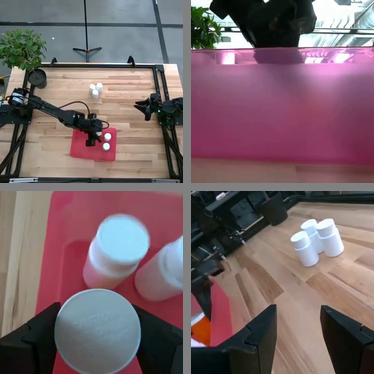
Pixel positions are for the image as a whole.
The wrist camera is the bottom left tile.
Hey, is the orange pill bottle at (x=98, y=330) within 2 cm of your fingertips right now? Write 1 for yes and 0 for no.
0
